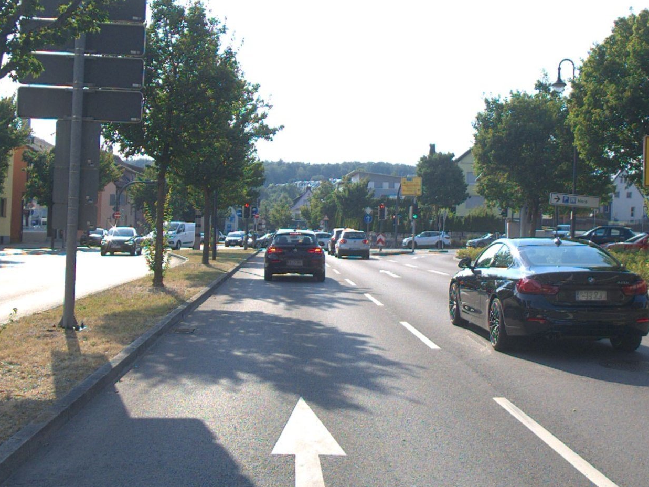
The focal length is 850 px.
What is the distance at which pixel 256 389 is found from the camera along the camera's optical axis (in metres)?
7.98

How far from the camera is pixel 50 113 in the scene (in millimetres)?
11257

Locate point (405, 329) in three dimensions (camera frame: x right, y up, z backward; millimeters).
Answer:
(1227, -1242, -12890)

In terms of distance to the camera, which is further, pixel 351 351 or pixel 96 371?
pixel 351 351

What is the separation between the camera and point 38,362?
8387 millimetres

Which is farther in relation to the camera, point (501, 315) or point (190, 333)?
point (190, 333)

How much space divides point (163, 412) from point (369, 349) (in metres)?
4.06

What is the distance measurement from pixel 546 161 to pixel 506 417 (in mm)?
29828

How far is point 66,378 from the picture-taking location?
25.2ft

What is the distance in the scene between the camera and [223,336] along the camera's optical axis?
1176 centimetres

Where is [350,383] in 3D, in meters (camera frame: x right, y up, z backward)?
(0.25, -1.31, -8.35)

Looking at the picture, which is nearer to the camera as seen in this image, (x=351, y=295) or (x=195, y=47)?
(x=195, y=47)

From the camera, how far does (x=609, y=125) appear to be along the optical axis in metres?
25.4

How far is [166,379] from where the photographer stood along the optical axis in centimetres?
837

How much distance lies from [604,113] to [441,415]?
20.3 meters

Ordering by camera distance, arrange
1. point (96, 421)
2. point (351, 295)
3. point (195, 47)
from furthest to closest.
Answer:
point (351, 295), point (195, 47), point (96, 421)

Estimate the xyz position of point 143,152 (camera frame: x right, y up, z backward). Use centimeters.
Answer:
(-425, 204, -1985)

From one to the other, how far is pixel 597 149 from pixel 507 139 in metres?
10.3

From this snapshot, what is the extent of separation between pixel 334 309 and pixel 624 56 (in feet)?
51.5

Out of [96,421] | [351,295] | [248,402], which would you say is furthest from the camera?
[351,295]

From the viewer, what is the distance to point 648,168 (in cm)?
2385

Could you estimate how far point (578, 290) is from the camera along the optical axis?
32.0 ft

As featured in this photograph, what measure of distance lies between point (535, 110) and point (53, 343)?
30.4 metres
